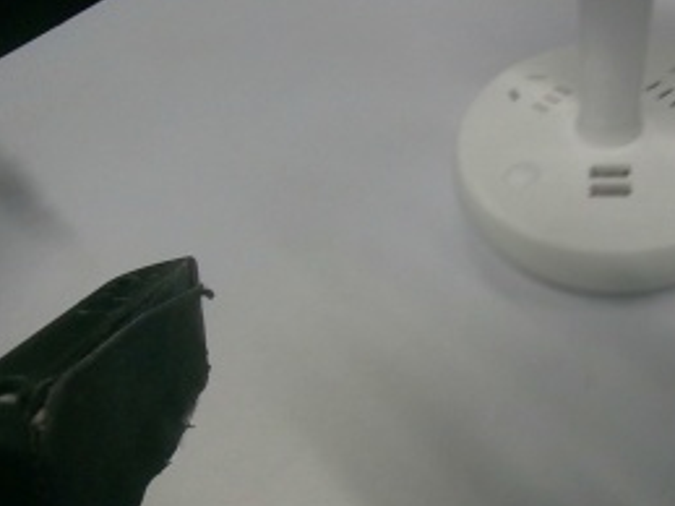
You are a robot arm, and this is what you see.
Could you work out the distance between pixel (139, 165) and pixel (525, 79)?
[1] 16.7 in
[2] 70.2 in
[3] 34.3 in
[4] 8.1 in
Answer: [4]
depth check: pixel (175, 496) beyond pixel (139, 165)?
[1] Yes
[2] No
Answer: [2]
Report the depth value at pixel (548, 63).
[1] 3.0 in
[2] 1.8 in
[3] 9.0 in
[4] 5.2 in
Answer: [3]
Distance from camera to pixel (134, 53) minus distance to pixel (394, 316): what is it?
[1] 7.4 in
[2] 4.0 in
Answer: [1]
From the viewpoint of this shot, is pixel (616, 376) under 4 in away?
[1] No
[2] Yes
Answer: [1]
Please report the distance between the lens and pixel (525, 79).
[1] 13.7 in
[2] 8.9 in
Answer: [2]
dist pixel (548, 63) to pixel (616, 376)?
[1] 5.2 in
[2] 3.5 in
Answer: [1]
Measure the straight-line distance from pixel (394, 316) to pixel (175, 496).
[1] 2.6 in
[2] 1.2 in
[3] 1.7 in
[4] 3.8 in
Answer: [4]
